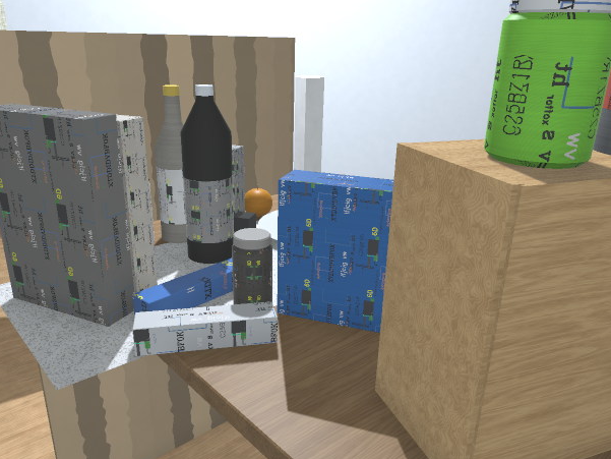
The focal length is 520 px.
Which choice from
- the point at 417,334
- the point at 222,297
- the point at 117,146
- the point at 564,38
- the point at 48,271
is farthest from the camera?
the point at 222,297

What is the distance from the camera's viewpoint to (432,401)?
0.501m

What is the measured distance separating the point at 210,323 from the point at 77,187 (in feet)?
0.810

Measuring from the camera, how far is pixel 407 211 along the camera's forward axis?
51.0 centimetres

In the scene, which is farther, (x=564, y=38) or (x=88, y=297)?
(x=88, y=297)

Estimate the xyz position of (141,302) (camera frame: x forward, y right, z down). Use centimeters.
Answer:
(74.1, -23.5, 10.5)

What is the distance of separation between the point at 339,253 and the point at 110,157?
333 mm

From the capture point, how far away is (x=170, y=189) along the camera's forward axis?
1003mm

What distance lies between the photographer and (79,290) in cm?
73.6

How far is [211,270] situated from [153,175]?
2.117 feet

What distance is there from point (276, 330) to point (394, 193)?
0.277 metres

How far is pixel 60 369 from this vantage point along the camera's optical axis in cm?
63.8

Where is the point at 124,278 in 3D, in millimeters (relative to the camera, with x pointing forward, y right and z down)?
(749, -262, 71)

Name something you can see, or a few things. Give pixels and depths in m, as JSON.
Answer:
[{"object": "bottle", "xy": [171, 170], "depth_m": 0.989}, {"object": "jar", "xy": [552, 76], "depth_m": 0.400}, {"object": "box", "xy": [187, 289], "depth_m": 0.775}]

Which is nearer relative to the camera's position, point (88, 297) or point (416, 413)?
point (416, 413)

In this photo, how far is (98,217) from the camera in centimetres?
68.4

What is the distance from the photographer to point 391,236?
0.543 meters

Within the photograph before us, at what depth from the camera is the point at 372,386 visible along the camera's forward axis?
0.625 metres
